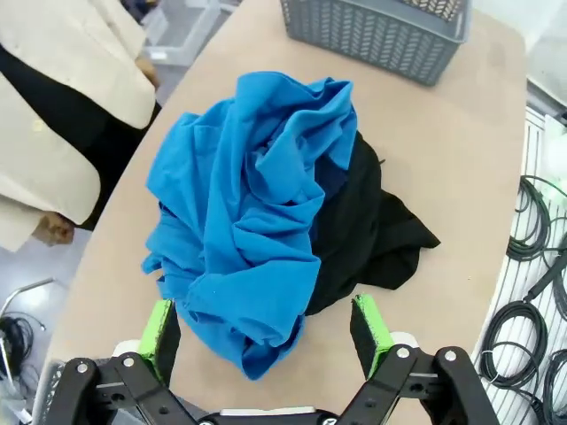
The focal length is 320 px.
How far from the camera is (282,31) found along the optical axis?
522 mm

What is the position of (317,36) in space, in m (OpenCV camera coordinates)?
(0.058, -0.295, 0.481)

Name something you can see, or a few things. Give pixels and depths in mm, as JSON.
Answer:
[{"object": "black garment", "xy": [363, 234], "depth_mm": 356}, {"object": "blue garment", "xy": [250, 213], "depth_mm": 284}]

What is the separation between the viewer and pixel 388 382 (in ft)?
0.282

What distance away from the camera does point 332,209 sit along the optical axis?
356mm

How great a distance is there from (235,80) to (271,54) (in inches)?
3.16

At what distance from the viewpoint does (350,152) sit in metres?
0.372

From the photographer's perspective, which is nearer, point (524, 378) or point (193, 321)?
point (193, 321)

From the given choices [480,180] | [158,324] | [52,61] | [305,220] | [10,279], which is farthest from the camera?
[10,279]

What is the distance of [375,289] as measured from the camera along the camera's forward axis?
0.407 m

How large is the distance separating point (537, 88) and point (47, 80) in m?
2.171

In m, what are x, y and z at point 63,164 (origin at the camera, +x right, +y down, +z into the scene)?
(-0.360, -0.081, 0.439)

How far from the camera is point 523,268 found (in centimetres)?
53.0

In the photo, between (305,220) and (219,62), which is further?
(219,62)

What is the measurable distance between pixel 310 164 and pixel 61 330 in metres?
0.466

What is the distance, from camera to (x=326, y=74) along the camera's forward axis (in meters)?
0.491

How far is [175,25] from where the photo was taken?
163.7cm

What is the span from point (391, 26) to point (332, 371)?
0.481 m
